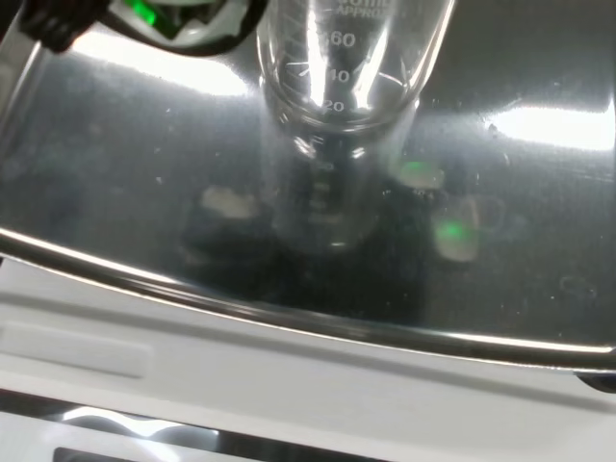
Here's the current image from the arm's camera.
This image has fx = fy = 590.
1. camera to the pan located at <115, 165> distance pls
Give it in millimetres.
164 millimetres
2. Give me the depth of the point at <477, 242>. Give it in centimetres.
16.0 centimetres
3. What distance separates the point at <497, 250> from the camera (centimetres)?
15.9 centimetres
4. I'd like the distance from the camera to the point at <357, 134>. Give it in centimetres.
17.3 centimetres
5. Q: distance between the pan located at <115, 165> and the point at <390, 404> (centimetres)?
9.9 centimetres
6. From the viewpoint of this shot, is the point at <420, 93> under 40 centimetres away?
yes
